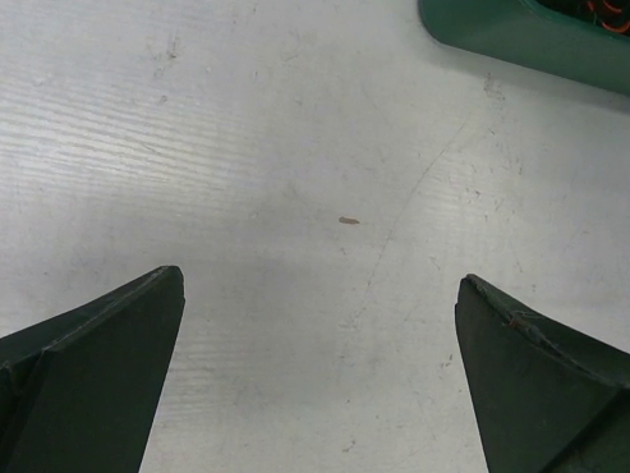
Operator: the depth at pixel <580, 252>? Measure in millimetres. Return JSON.
Robot: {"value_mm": 349}
Operator: Can you tell if pixel <431, 221> is closer to the camera than pixel <118, 321>? Return JSON.
Robot: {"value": false}
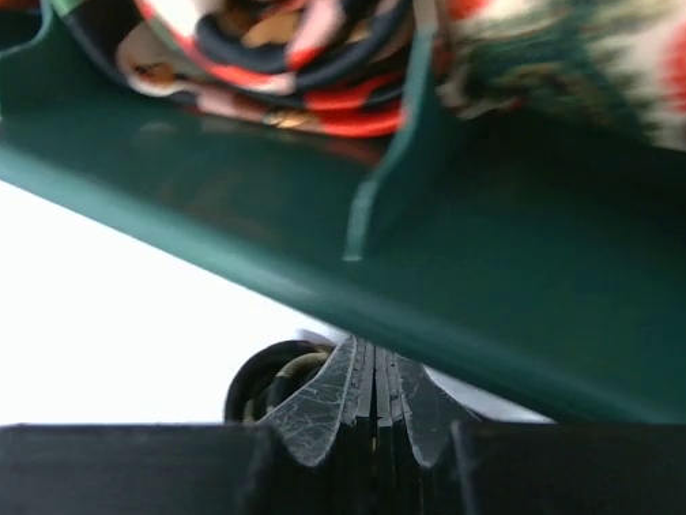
Operator: the depth at pixel <545, 230>? Measure in millimetres. Return JSON.
Robot: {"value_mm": 73}
Operator: Can you tell if pixel <218, 311> is closer to the camera than pixel <630, 256>? Return JSON.
Robot: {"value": false}
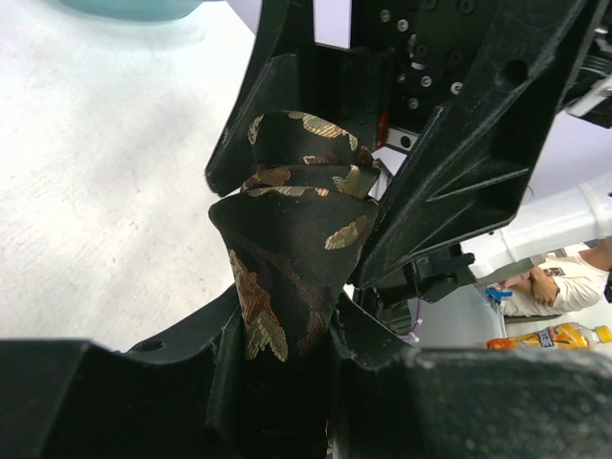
Operator: the depth at pixel <609, 320>? Measure in millimetres. Return JSON.
Robot: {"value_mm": 1736}
Operator: Can you tell if pixel <32, 332> is closer to the camera than pixel <586, 303>? Return JSON.
Robot: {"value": true}
